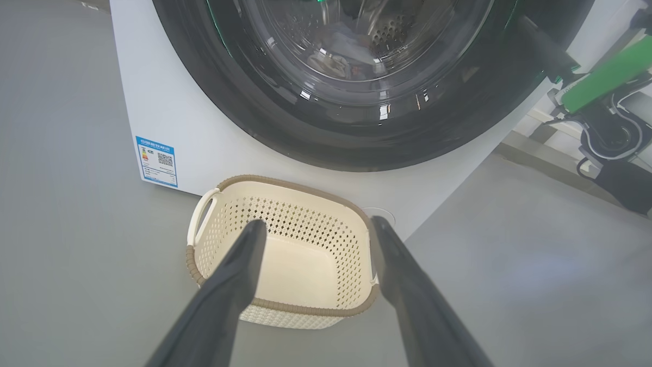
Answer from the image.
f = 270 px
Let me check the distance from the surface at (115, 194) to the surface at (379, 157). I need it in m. Around 0.502 m.
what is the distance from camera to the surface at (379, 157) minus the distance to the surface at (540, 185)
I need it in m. Around -0.798 m.
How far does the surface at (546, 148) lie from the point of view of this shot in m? Around 1.339 m.
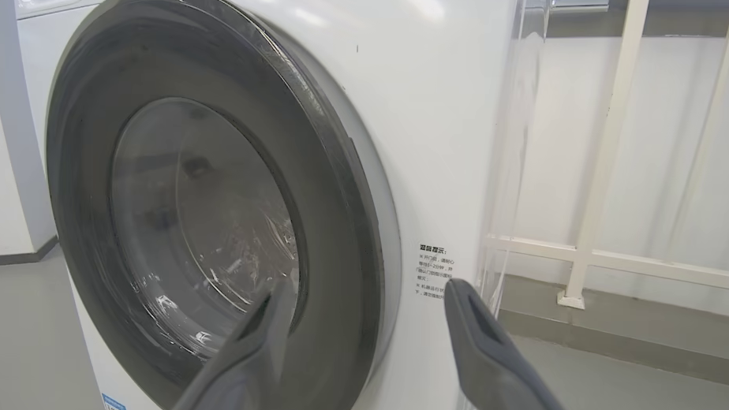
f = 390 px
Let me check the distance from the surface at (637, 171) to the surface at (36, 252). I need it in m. Around 2.023 m.
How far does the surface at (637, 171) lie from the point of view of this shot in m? Around 0.968 m.
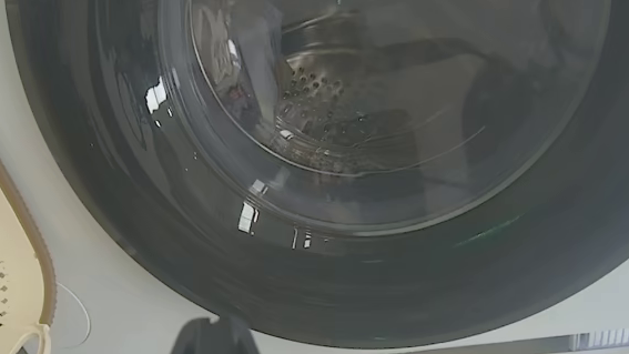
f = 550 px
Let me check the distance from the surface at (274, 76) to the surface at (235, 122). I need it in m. Around 0.048 m.
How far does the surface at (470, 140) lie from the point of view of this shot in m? Around 0.410 m.
